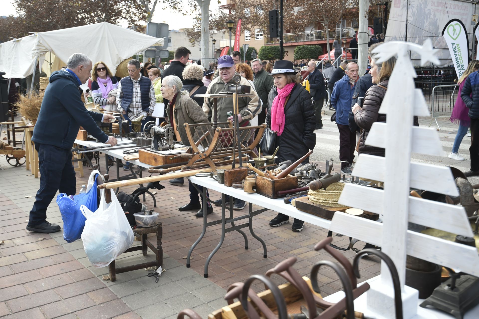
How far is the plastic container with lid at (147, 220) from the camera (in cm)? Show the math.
Edges: (133, 214), (158, 214)
Physical size ~ 24.0 cm
Size in pixels = 158 - 133 = 25 px
Focal length ~ 420 px
Distance from the camera = focal length * physical size / size in pixels = 420 * 24.0 / 25 = 403.2 cm
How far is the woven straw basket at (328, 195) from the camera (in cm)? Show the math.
Edges: (307, 193), (341, 193)
Physical size ~ 21.5 cm
Size in pixels = 341 - 307 = 34 px
Distance from the camera = focal length * physical size / size in pixels = 420 * 21.5 / 34 = 265.6 cm
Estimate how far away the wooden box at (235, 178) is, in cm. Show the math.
Edges: (224, 175), (247, 175)
Physical size ~ 19.2 cm
Size in pixels = 247 - 224 = 23 px
Distance from the camera = focal length * physical size / size in pixels = 420 * 19.2 / 23 = 350.6 cm
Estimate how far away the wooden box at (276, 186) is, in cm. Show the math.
Edges: (255, 187), (298, 186)
Physical size ~ 31.6 cm
Size in pixels = sqrt((298 - 255)**2 + (187 - 186)**2) = 43 px
Distance from the camera = focal length * physical size / size in pixels = 420 * 31.6 / 43 = 308.7 cm
